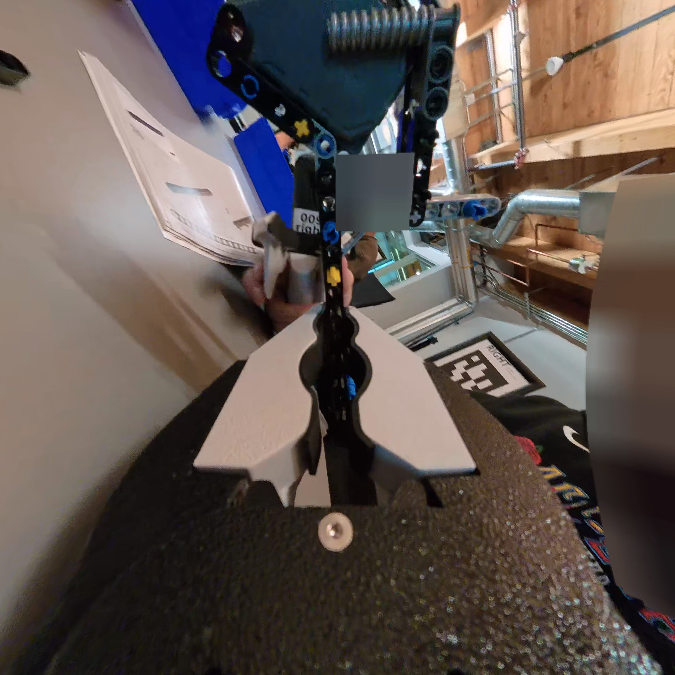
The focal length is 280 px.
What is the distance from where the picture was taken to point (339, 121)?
0.275 ft

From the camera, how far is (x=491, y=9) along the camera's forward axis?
8.439ft

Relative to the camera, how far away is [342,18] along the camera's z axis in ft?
0.234

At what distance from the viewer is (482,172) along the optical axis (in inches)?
149.77

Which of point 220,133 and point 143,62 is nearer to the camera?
point 143,62

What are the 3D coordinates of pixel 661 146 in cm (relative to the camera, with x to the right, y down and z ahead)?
(211.2, -124.7, 184.4)

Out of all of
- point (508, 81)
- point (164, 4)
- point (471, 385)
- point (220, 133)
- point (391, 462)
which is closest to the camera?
point (391, 462)

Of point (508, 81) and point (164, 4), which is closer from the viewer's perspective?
point (164, 4)

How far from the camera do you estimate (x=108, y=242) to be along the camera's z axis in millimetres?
129

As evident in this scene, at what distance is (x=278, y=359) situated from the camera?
97mm

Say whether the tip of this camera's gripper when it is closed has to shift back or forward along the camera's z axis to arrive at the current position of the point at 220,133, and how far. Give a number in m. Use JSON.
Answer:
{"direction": "forward", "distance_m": 0.412}

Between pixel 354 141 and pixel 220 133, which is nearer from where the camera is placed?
pixel 354 141

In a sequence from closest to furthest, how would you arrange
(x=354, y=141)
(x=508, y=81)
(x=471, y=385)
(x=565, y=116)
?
(x=354, y=141)
(x=471, y=385)
(x=565, y=116)
(x=508, y=81)

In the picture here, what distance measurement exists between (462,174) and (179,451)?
167.33 inches

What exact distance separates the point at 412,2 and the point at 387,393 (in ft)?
0.353

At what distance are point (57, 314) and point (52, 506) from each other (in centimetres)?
5.8

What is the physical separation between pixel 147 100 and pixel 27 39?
136 millimetres

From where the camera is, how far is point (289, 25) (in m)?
0.072

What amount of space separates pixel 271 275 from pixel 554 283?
4.307 metres

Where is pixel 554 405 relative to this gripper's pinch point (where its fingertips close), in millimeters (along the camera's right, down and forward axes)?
(302, 109, 242)

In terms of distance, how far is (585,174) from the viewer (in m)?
2.777

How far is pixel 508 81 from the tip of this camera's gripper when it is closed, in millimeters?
4496

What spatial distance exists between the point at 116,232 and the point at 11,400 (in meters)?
0.097

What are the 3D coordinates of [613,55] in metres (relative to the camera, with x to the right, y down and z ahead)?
(2.118, -2.167, 2.172)

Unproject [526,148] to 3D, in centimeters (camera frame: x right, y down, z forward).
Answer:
(172.1, -172.4, 257.9)

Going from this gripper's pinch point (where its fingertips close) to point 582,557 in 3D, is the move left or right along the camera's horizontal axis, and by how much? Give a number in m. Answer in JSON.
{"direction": "right", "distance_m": 0.044}

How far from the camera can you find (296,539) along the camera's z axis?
49 mm
